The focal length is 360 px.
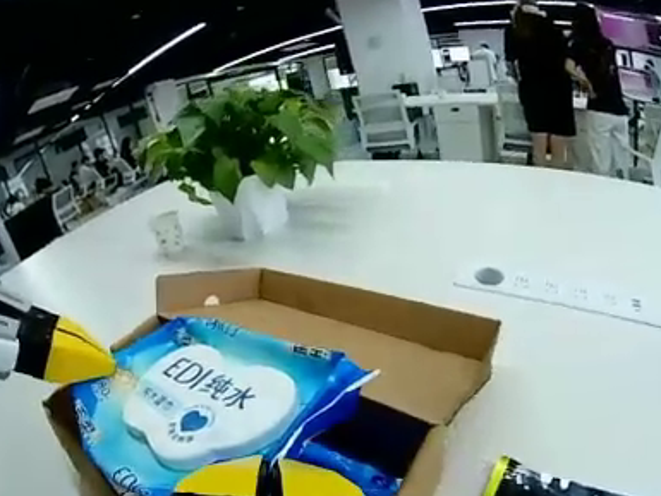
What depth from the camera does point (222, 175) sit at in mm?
548

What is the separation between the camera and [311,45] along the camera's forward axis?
5.443m

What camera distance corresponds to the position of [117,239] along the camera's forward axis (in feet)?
3.199

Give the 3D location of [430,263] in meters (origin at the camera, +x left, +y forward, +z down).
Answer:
(-0.142, 0.505, 0.020)

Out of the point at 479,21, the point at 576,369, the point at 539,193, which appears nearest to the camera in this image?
the point at 576,369

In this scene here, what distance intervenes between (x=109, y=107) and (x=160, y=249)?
19.252ft

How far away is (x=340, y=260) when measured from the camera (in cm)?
56.6

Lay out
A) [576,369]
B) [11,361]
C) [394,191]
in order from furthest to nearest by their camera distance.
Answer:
[394,191] → [576,369] → [11,361]

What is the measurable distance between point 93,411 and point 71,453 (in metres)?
0.085

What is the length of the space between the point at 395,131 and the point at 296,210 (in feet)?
8.550

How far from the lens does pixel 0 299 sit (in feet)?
0.509

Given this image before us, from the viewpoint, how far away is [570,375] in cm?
27.7

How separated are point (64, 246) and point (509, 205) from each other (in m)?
1.441

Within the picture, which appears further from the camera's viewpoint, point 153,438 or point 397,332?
point 397,332

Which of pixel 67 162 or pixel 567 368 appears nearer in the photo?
pixel 567 368

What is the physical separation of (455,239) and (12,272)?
1518 mm

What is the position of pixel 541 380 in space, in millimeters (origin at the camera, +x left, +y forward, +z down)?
(-203, 282, 113)

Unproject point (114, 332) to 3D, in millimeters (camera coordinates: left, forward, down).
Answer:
(337, 485, 128)

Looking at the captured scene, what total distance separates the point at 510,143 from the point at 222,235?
2775 mm

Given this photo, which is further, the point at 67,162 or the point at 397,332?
the point at 67,162

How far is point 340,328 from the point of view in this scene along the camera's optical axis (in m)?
0.368

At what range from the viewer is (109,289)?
2.119ft

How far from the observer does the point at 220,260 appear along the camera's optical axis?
2.148 ft
